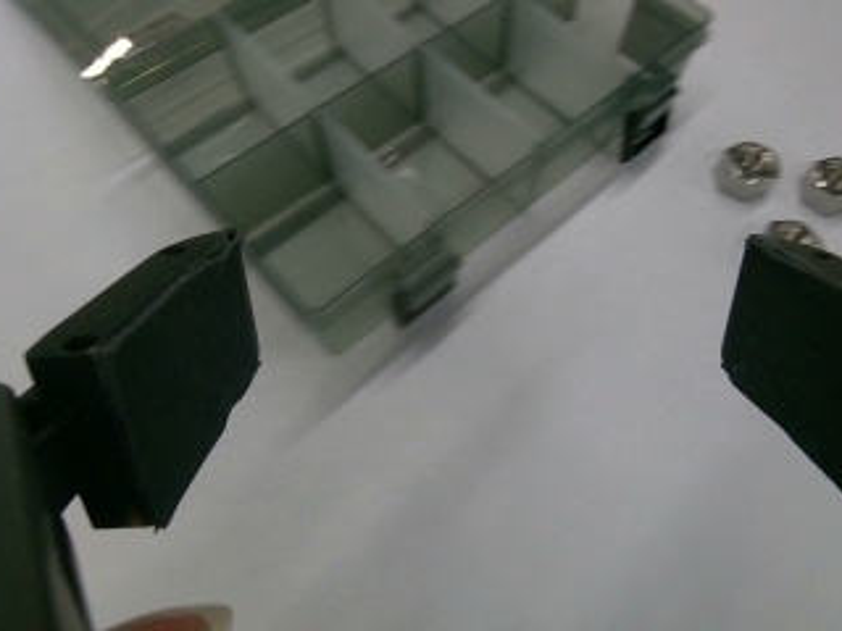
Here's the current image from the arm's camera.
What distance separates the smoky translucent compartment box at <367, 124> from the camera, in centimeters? 22.3
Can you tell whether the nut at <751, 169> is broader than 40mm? no
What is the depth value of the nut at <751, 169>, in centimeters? 22.8
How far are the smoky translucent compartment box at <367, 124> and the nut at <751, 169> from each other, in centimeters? 15.4
